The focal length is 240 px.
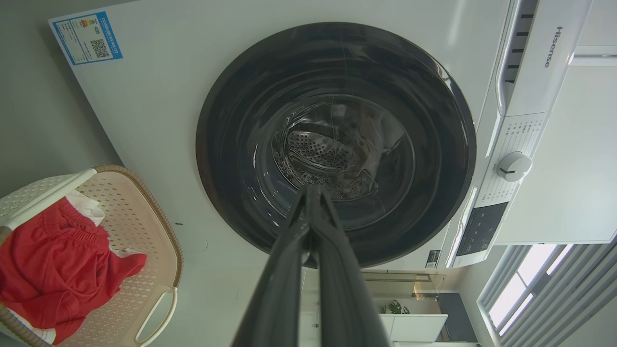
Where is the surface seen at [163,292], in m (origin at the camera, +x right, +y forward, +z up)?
(-0.296, 0.465, -0.217)

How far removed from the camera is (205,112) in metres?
0.38

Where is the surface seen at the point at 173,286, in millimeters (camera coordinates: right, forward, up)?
(-281, 475, -208)

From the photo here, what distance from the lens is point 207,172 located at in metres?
0.44

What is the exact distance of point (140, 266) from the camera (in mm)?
476

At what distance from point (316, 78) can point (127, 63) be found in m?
0.33

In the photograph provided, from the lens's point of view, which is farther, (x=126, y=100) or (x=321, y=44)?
(x=126, y=100)

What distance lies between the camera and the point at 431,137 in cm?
37.1

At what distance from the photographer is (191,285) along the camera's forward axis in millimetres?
791

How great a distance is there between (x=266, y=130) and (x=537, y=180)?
58.3 centimetres

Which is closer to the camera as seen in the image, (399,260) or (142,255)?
(142,255)

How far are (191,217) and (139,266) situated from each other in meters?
0.14

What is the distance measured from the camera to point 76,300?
35.3 cm

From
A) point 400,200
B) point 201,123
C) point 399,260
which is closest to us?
point 201,123

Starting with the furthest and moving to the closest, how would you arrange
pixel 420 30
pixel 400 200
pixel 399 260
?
pixel 399 260 → pixel 400 200 → pixel 420 30

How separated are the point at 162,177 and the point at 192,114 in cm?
17.2

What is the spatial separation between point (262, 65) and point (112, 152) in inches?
16.51

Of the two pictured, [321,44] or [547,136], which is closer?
[321,44]

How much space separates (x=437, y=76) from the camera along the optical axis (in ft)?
1.07

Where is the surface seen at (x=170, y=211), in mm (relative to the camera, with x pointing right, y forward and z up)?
(-329, 549, -62)

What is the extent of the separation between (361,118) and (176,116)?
0.34 meters

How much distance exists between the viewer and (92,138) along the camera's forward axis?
464 mm

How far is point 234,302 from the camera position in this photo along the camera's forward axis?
1.11 meters
